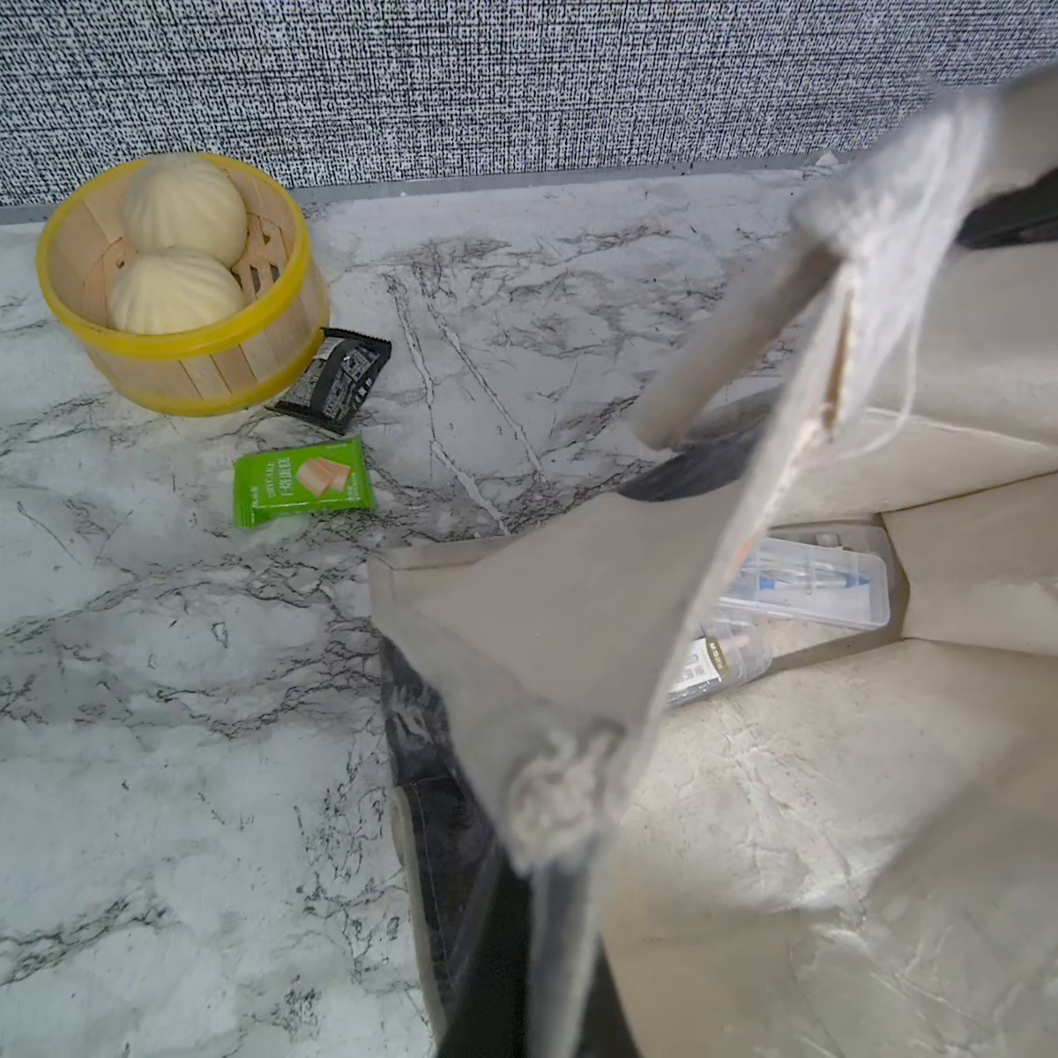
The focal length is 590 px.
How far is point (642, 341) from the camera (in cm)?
45.1
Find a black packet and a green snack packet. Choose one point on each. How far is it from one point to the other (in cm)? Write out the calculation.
Black packet: at (333, 381), depth ≈ 39.0 cm
Green snack packet: at (302, 482), depth ≈ 36.5 cm
Offset in the image plane ≈ 6.6 cm
Depth offset = 39.0 - 36.5 = 2.5 cm
Straight-line distance = √(offset in the image plane² + depth offset²) = √(6.6² + 2.5²) = 7.1 cm
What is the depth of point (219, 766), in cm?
31.1
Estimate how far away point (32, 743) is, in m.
0.309
